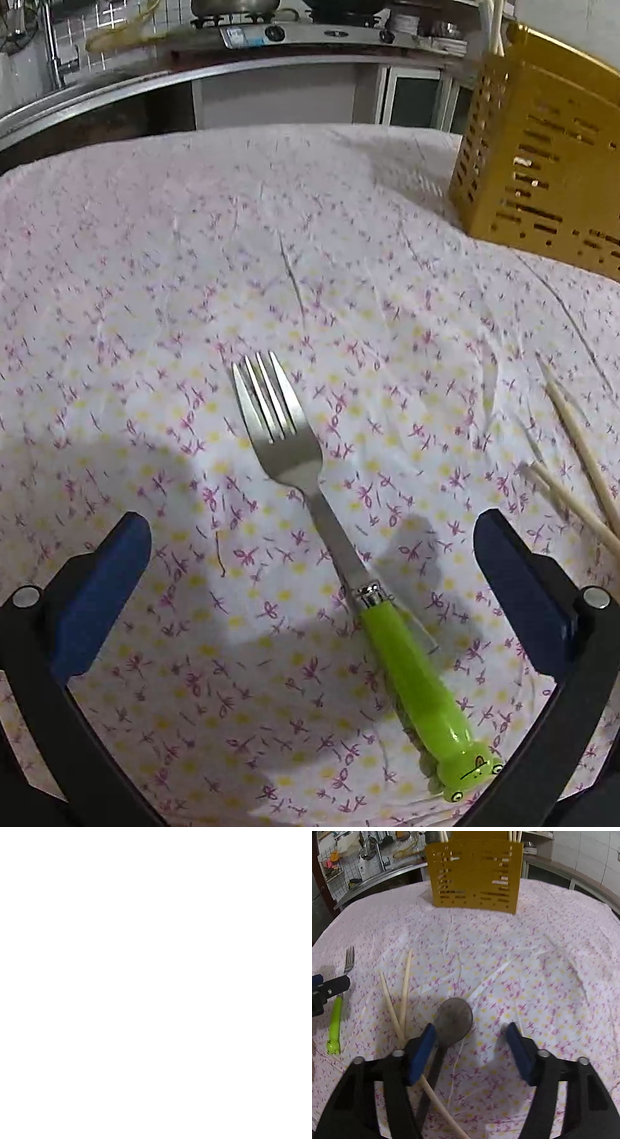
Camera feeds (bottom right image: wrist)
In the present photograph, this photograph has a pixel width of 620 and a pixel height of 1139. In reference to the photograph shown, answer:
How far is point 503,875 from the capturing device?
0.565 feet

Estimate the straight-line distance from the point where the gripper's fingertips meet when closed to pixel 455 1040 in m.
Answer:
0.021

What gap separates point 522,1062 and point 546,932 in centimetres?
19.5

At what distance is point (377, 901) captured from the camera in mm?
334

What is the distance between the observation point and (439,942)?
0.189 m

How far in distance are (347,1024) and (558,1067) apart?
0.211m

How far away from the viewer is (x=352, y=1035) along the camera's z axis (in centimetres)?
12.5

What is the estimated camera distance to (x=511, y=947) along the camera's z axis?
17.6 cm

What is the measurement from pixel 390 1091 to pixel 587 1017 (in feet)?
0.597

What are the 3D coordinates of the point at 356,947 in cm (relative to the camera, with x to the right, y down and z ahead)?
(-20.6, -7.0, 21.0)

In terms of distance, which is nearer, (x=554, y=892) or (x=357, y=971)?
(x=357, y=971)

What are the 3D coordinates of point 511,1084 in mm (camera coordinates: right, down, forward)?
(37, 82, 95)

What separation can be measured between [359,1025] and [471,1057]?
13.2 centimetres

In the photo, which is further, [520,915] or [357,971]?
[520,915]

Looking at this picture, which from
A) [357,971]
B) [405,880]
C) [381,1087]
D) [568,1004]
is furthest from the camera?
[405,880]

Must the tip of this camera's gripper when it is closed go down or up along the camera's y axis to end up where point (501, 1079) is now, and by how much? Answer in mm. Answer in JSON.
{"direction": "down", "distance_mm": 39}

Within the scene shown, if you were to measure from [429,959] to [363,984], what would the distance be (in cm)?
9.9

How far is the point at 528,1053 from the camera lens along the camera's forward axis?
0.074m

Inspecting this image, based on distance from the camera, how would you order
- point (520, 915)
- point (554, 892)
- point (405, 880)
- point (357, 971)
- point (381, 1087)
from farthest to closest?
point (405, 880)
point (554, 892)
point (520, 915)
point (357, 971)
point (381, 1087)

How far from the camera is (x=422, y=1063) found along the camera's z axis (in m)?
0.081

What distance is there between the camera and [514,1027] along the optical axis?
0.105 m

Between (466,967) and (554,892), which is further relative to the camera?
(554,892)

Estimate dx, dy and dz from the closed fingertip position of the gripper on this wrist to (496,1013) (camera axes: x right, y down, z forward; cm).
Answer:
(2.3, -1.1, 0.3)

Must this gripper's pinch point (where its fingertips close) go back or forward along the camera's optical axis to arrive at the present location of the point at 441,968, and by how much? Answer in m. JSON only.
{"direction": "forward", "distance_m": 0.035}

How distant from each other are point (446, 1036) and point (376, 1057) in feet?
0.259

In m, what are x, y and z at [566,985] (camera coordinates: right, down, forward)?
(0.116, 0.000, 0.140)

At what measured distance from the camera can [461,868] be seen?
17.6cm
